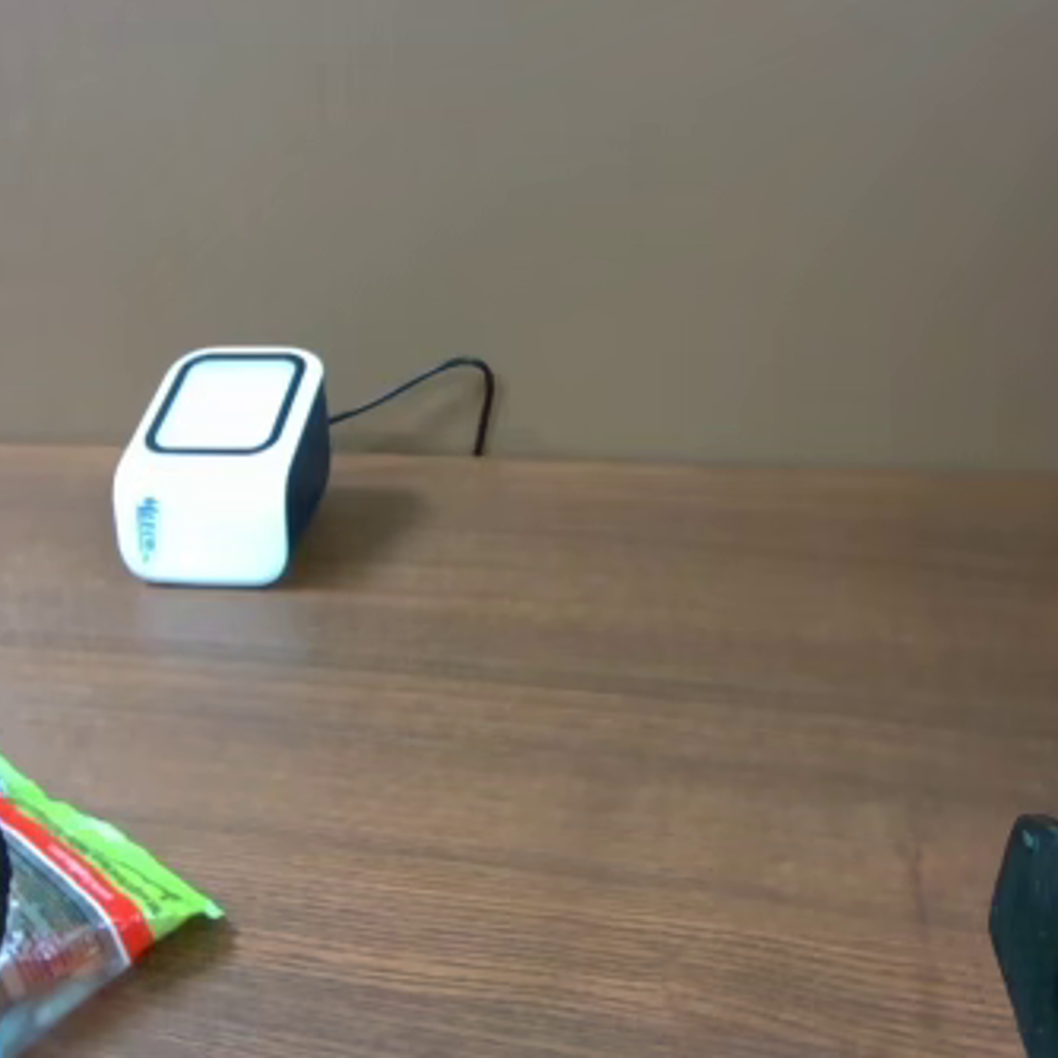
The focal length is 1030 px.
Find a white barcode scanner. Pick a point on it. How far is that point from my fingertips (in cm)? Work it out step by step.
Where the fingertips would meet: at (498, 861), depth: about 9.5 cm
White barcode scanner: at (226, 457), depth: about 50.3 cm
Ahead = object depth - fingertip depth = 50.3 - 9.5 = 40.8 cm
Right of the fingertips: about -13.4 cm
Down from the fingertips: about -4.8 cm
Straight-line distance = sqrt(ahead^2 + right^2 + down^2) = sqrt(40.8^2 + (-13.4)^2 + (-4.8)^2) = 43.2 cm
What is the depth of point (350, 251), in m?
0.607
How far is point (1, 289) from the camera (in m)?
0.660
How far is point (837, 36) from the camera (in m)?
0.512
